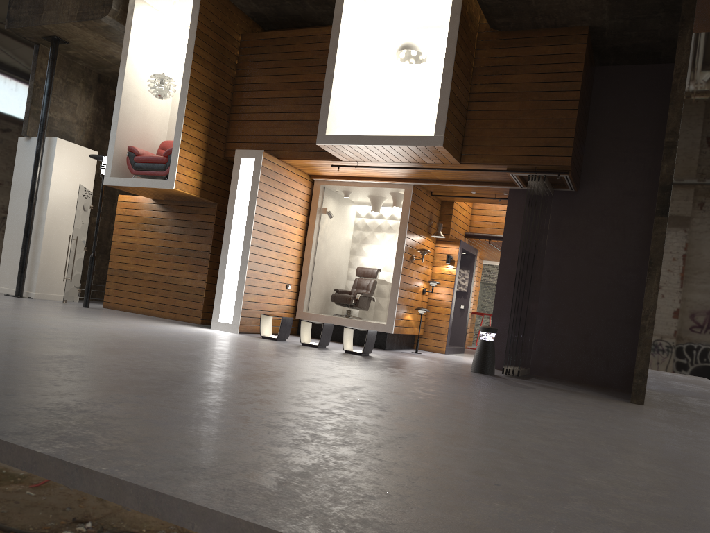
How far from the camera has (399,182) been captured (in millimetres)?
10908

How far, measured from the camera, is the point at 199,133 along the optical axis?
10.5m

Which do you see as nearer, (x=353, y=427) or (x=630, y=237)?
(x=353, y=427)

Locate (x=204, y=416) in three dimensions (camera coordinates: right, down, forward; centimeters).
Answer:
(-85, 67, 348)

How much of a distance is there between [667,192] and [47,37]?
37.2 feet

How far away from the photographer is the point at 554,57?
8815 mm

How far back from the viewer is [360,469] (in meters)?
2.80

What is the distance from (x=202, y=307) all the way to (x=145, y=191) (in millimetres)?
2275

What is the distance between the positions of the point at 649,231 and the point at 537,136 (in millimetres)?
2364

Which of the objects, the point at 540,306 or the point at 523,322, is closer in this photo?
the point at 523,322

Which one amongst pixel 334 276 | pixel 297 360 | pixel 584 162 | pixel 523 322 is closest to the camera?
pixel 297 360

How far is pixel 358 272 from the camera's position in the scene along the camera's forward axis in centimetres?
1272

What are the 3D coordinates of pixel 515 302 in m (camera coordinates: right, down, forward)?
(2.36, 0.08, 9.04)

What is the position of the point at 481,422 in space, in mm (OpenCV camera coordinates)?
(938, 931, 4550)

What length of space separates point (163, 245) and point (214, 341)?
13.5 ft

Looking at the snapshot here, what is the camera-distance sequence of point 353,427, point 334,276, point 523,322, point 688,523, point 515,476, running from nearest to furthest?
point 688,523
point 515,476
point 353,427
point 523,322
point 334,276

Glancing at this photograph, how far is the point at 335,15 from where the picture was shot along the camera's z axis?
9.31 m

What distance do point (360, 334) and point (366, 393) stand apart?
20.2 ft

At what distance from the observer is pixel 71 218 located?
12.6 meters

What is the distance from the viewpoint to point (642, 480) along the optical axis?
3365 mm

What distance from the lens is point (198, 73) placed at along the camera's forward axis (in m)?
10.3

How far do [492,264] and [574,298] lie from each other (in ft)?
33.3

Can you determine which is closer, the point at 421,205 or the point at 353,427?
the point at 353,427
